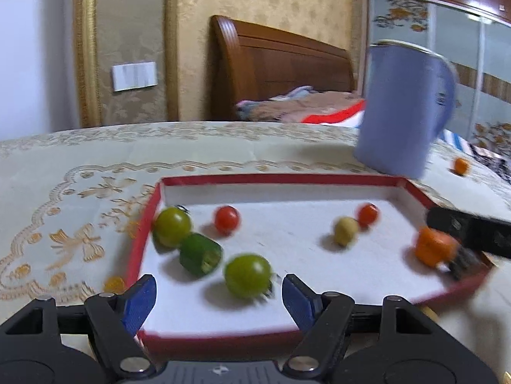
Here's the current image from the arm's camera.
Prompt: Wider than 5.5 cm? I mean the red cherry tomato at [225, 216].
Response: nope

Prompt: I need to know which is nearer the camera, the red-rimmed white tray or the green fruit at [246, 273].
Response: the green fruit

Prompt: How wide is the green fruit at [246, 273], for grasping purposes, in centimetres? A rough figure will do.
Response: 3 cm

